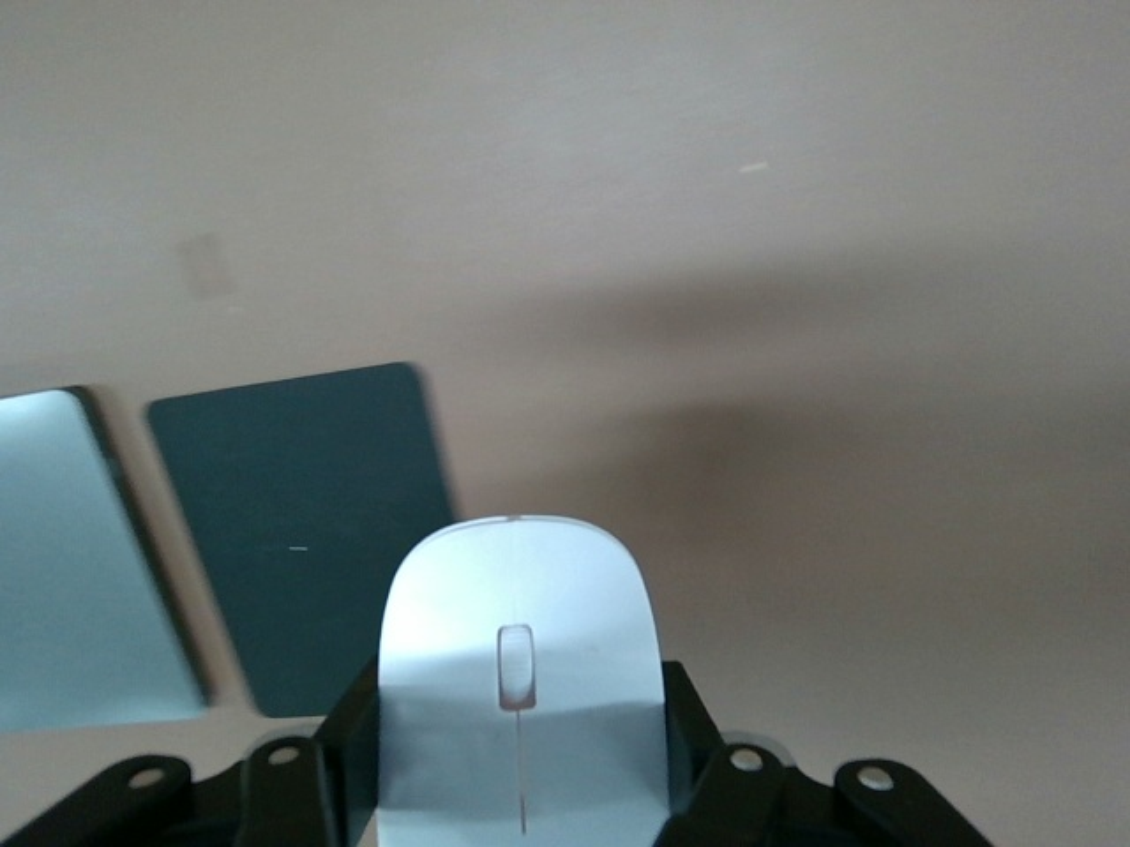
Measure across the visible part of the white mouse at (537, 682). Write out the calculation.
Physical span ≈ 5.8 cm
Endpoints: (378, 682), (661, 682)
Span in the image = 661 − 378 = 283 px
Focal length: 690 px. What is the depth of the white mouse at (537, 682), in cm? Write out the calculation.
Depth = focal length × physical span / span in the image = 690 × 5.8 / 283 = 14.1 cm
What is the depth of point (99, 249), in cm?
34.4
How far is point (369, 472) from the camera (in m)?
0.361
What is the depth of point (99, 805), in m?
0.099
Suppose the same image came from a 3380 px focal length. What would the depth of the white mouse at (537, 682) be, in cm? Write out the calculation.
Depth = focal length × physical span / span in the image = 3380 × 5.8 / 283 = 69.3 cm
